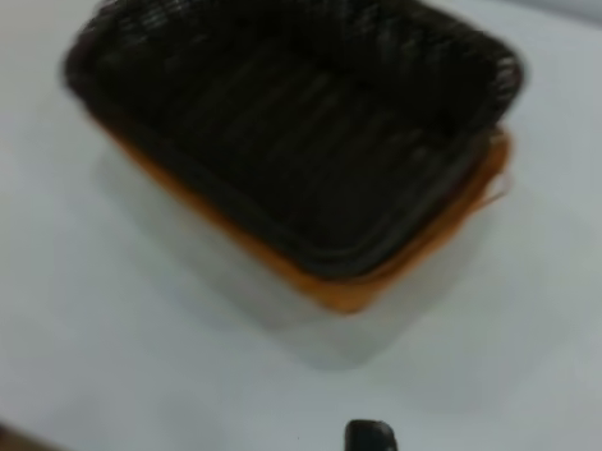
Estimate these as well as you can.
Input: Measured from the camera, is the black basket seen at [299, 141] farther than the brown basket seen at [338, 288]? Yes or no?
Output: Yes
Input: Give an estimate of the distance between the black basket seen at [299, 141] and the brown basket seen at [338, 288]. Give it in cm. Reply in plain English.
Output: The distance separating the black basket seen at [299, 141] and the brown basket seen at [338, 288] is roughly 16.1 centimetres.
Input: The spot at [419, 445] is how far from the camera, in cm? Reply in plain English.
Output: Seen from the camera, the spot at [419, 445] lies at a depth of 11.0 centimetres.
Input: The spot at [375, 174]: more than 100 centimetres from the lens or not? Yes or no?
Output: No
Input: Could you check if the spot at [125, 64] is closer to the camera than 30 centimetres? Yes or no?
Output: No
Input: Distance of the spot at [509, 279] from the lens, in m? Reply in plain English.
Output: In camera coordinates, the spot at [509, 279] has a depth of 0.616 metres.
